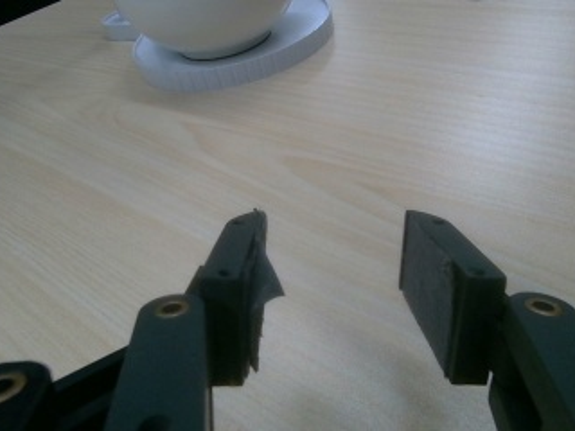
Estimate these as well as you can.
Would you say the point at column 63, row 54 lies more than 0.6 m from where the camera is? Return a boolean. false
